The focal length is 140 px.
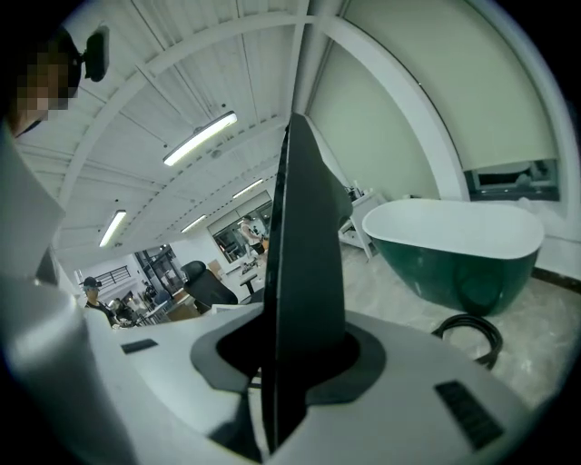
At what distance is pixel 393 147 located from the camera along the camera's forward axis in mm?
1116

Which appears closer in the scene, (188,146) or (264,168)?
(188,146)

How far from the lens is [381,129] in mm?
1104

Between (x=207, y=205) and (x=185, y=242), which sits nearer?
(x=207, y=205)

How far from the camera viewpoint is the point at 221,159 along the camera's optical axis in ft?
8.66

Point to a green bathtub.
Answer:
(454, 262)

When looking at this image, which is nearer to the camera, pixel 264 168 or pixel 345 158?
pixel 345 158

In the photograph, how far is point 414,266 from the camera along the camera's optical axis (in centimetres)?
68.9

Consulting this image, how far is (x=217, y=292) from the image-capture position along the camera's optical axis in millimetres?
1198

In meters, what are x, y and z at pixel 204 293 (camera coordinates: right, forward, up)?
(-0.789, 1.062, -0.541)

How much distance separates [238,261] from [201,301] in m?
4.54

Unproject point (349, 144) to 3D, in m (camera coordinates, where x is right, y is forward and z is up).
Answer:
(0.840, 1.717, 1.311)

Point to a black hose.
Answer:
(467, 335)

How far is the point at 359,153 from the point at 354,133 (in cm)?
29.4

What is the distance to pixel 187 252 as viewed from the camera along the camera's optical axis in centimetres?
494.1

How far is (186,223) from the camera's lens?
4347 millimetres

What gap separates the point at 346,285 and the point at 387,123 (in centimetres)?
184.2

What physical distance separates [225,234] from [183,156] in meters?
3.54

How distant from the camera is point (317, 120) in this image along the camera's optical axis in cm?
197.5
